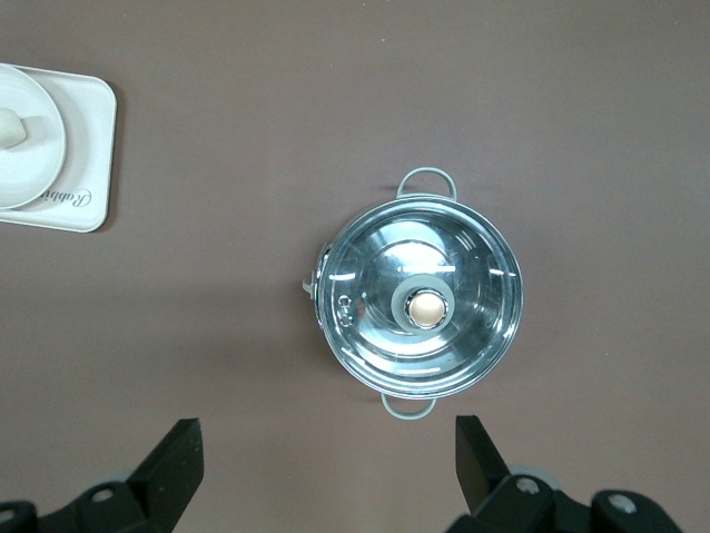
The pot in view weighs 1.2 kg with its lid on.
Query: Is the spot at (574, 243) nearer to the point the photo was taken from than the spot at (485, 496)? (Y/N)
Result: N.
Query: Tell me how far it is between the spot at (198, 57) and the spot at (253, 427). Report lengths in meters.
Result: 0.550 meters.
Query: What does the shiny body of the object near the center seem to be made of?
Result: It seems to be made of polished metal, such as stainless steel.
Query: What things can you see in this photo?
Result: I can see a lidded pot, a white tray with a round white dish or lid on it, and two dark gripper fingers.
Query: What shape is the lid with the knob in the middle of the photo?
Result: The lid is round.
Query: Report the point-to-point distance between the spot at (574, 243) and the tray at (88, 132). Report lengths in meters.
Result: 0.722 meters.
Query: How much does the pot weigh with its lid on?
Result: 1.2 kg
